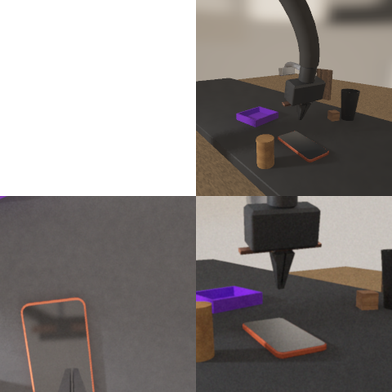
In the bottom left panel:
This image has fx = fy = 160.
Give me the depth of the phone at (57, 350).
It's 6.8 in away.
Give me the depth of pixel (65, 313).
It's 6.8 in away.
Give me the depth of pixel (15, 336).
It's 6.6 in away.
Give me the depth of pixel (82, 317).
It's 6.9 in away.
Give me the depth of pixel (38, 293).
It's 6.7 in away.
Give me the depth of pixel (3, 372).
It's 6.6 in away.
